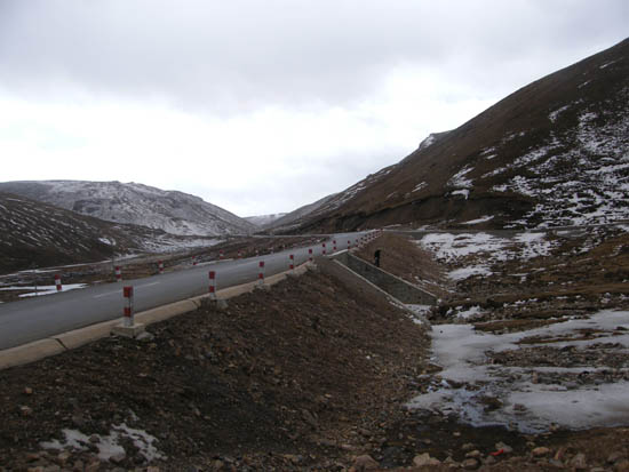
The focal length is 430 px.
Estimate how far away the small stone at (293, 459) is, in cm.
621.5
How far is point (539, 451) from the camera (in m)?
5.746
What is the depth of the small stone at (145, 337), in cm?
752.7
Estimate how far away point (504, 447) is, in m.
6.391
